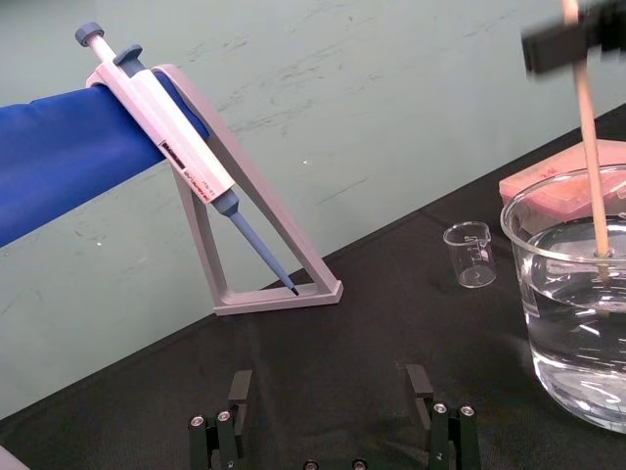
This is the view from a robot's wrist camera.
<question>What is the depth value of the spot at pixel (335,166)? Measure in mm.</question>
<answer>771 mm</answer>
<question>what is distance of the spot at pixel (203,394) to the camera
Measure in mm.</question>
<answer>355 mm</answer>
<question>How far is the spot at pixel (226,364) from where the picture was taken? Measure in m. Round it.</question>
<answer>0.38 m</answer>
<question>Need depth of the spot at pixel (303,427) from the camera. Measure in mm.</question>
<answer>286 mm</answer>
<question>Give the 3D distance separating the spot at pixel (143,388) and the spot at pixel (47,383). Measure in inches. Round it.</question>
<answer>21 in</answer>
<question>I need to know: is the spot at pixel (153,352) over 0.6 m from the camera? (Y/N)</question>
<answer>N</answer>
